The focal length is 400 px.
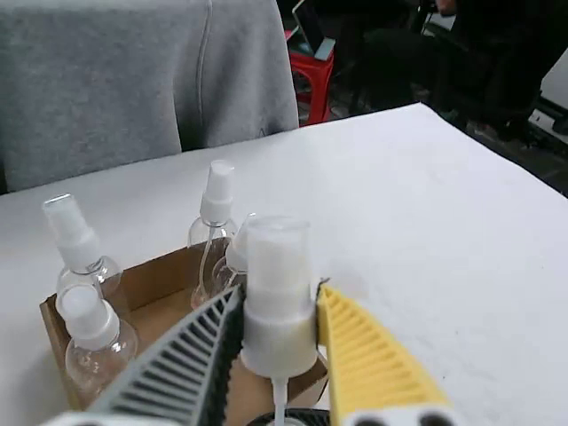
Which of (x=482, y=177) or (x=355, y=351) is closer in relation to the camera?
(x=355, y=351)

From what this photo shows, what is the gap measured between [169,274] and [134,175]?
0.194 metres

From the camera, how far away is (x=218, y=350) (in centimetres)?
9.5

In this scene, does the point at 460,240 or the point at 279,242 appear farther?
the point at 460,240

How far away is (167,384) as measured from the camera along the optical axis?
0.084m

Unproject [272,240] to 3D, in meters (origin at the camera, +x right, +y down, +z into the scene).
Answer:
(-0.003, 0.007, 0.109)

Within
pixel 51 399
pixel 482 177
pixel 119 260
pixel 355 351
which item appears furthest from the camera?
pixel 482 177

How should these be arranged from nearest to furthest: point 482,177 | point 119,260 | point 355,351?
point 355,351
point 119,260
point 482,177

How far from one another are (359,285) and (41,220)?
0.344 meters

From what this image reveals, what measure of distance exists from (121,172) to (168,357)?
451mm

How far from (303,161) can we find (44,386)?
37.2 centimetres

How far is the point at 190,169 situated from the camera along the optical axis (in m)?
0.512

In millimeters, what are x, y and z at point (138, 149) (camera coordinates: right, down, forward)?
(-185, -82, 507)

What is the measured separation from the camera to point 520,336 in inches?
14.26

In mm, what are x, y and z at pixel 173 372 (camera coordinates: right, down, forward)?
(-24, 34, 87)

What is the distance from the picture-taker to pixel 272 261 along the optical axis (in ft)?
0.360

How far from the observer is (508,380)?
0.332 metres

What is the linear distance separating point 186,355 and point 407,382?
1.94 inches

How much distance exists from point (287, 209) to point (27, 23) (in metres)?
0.310

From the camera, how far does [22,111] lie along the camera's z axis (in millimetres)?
421

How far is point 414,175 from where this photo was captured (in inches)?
21.28

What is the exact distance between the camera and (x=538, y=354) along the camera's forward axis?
13.79 inches

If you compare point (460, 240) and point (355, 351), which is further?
point (460, 240)
